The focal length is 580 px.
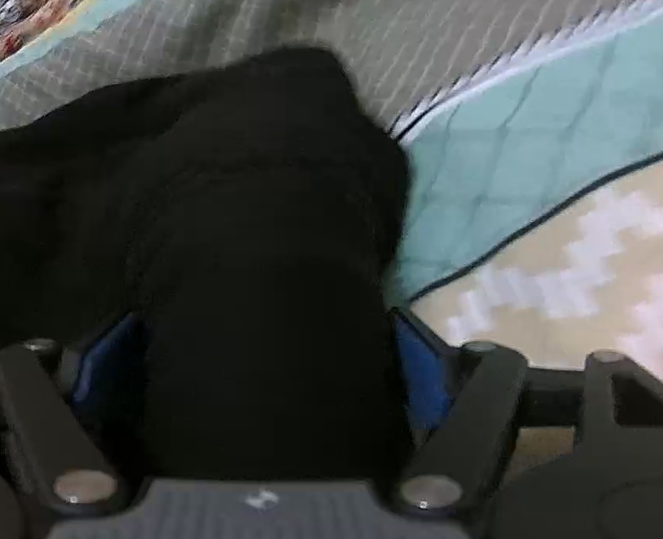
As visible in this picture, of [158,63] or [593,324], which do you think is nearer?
[593,324]

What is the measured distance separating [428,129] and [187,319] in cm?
16.2

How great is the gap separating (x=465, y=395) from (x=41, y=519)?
0.191ft

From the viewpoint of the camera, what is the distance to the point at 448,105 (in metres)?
0.25

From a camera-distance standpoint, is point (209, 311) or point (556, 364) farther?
point (556, 364)

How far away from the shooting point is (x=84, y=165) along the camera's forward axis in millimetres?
190

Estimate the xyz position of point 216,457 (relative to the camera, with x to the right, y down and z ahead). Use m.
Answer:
(-0.019, 0.033, 0.097)

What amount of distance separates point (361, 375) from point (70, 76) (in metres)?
0.43

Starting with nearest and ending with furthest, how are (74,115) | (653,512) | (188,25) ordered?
(653,512), (74,115), (188,25)

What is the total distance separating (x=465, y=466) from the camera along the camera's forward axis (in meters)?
0.07

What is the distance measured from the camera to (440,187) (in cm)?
21.5

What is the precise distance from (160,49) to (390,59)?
20.7 cm

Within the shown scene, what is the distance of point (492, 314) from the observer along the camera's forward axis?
17.2cm

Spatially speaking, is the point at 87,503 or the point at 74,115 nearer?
the point at 87,503

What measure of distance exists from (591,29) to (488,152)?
88 millimetres

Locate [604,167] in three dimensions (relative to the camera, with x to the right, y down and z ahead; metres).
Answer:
(0.093, -0.031, 0.182)

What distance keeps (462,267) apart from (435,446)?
0.403 ft

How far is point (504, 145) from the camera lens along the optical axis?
0.697 feet

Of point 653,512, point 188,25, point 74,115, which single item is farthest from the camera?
point 188,25

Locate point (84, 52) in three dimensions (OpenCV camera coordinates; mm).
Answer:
(-201, -175, 426)

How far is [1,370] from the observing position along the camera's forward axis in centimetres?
8.2

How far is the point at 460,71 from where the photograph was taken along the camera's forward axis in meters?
0.26

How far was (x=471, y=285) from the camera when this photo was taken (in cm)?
18.2
